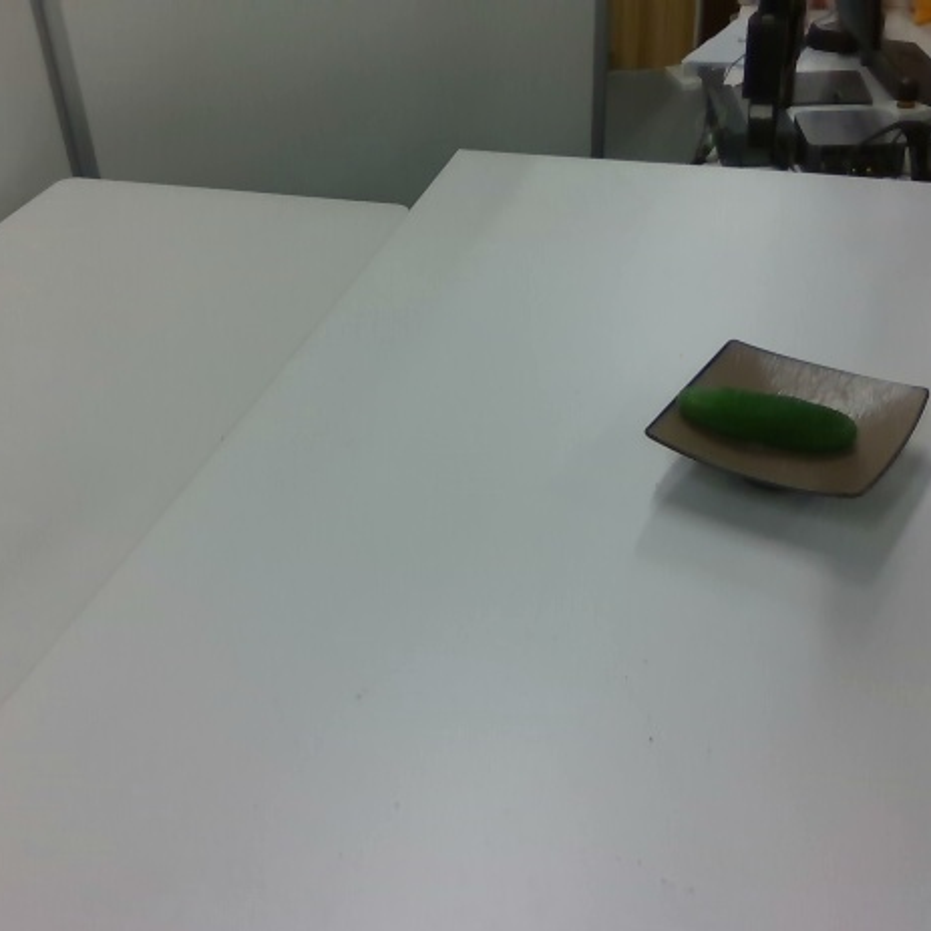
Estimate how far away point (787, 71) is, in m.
0.94
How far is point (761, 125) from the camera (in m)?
0.95
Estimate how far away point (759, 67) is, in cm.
91.3
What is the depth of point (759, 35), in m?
0.90
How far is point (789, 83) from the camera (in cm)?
102.1
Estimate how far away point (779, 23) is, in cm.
89.6
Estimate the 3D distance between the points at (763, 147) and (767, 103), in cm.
4.6
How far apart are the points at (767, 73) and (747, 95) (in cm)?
3.8
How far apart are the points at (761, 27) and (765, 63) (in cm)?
2.6
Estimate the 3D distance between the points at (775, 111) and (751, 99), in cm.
3.3
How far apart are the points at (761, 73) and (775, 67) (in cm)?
4.0
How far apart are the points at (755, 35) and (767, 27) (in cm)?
1.0
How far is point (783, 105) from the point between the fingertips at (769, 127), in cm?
4.4
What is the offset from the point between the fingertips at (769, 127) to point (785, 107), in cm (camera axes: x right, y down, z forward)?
2.2, -2.5, 2.9
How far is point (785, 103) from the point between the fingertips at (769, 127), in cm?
4.5
